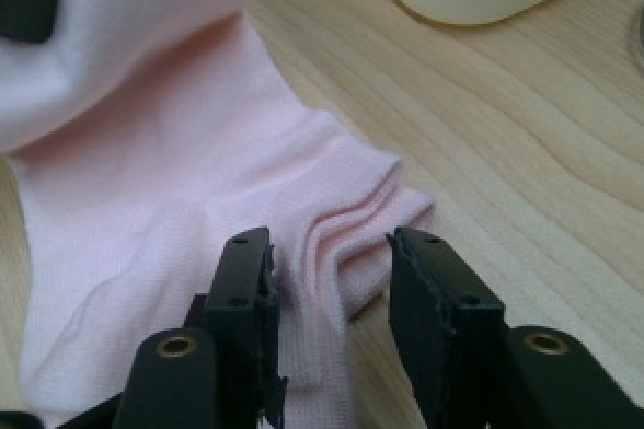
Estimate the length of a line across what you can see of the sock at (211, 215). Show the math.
Real span ≈ 9.7 cm
Endpoints: (25, 215), (428, 215)
Apparent span = 428 − 25 = 403 px
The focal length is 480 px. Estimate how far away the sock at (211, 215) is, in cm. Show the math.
Depth = focal length × real span / apparent span = 480 × 9.7 / 403 = 11.6 cm
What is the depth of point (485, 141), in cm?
13.3
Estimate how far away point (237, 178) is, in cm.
11.4
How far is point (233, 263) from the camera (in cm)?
8.1
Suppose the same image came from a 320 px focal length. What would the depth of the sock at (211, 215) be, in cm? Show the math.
Depth = focal length × real span / apparent span = 320 × 9.7 / 403 = 7.7 cm
